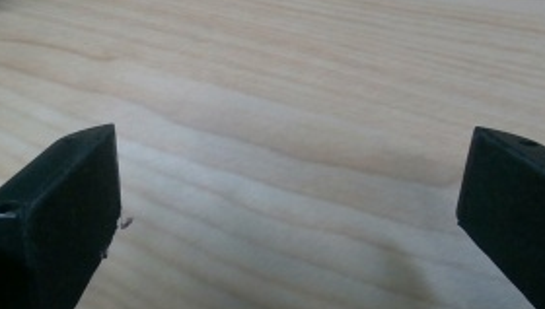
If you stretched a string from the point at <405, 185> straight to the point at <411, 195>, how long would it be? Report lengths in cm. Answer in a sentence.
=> Measured in 3D, the distance from the point at <405, 185> to the point at <411, 195> is 0.3 cm.
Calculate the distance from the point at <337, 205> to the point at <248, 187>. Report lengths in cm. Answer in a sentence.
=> The direct distance between the point at <337, 205> and the point at <248, 187> works out to 2.7 cm.
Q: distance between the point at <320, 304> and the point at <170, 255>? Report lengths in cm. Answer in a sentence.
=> The distance separating the point at <320, 304> and the point at <170, 255> is roughly 4.3 cm.
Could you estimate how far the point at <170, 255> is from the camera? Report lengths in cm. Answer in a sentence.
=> As far as I can tell, the point at <170, 255> is 12.1 cm from the camera.
